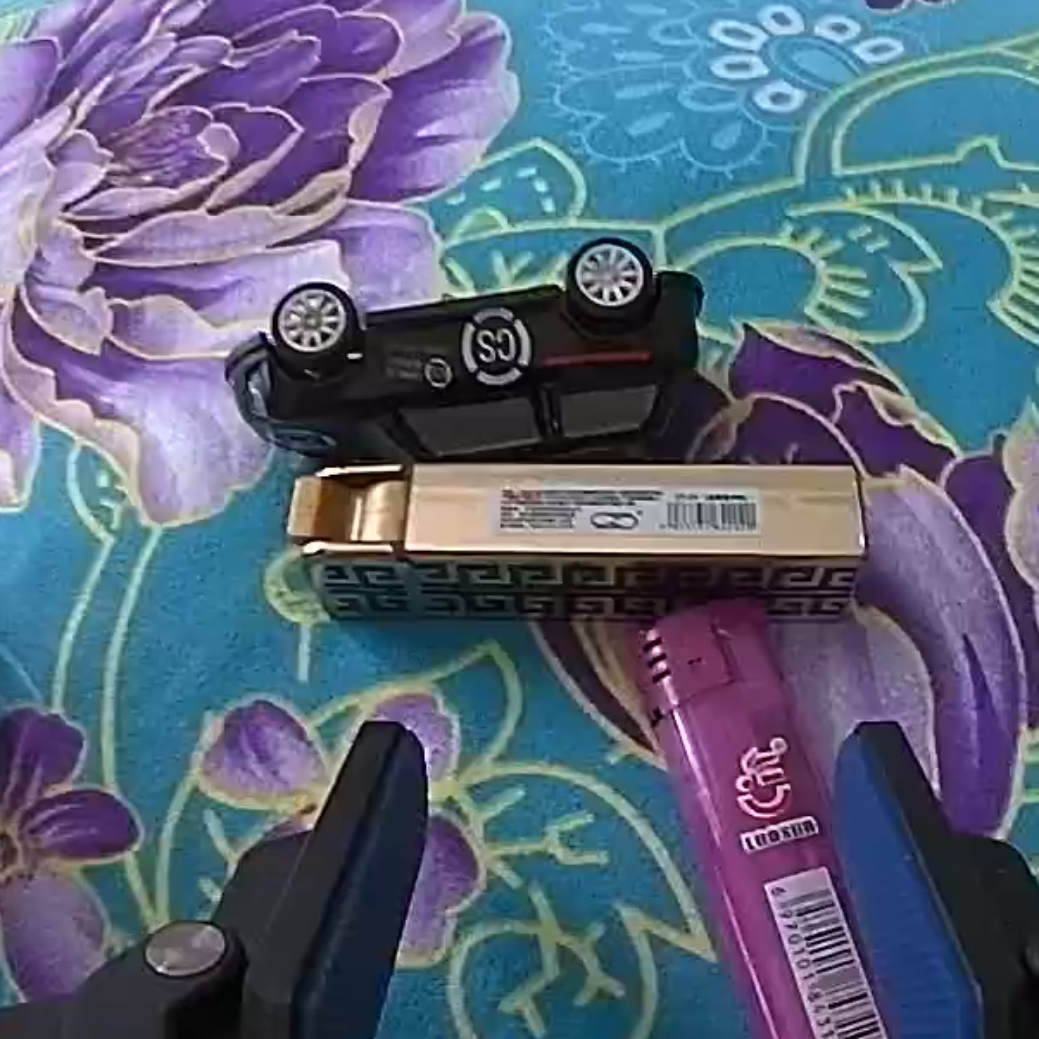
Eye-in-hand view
To help someone find the gold lighter at pixel (389, 541), should I tell them to look right of the black toy car in the image?

No.

If a scanner moves across this frame right to left, which of the purple lighter at pixel (715, 705) or the gold lighter at pixel (389, 541) gets scanned earlier?

The purple lighter.

